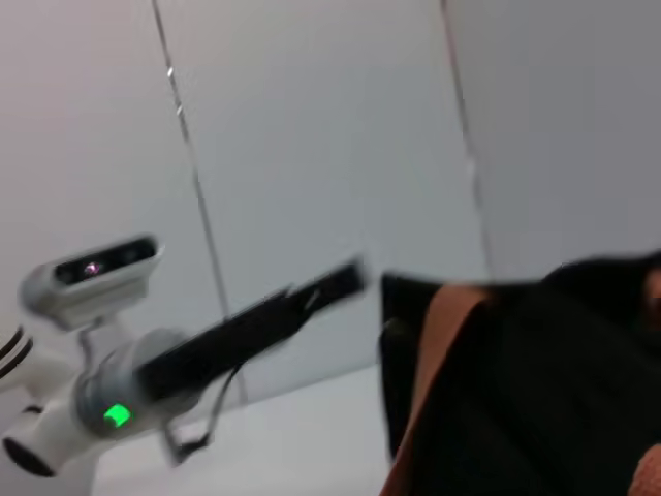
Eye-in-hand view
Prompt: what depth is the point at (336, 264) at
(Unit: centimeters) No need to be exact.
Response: Around 89 centimeters

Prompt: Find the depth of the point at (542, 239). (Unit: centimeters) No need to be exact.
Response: Around 86 centimeters

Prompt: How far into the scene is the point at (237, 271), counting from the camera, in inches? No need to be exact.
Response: Around 33 inches

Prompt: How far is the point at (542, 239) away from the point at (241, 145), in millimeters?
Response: Around 427 millimeters

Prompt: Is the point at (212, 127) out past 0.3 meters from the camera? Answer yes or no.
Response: Yes

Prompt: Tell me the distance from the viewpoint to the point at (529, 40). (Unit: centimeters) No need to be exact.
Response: Around 79 centimeters

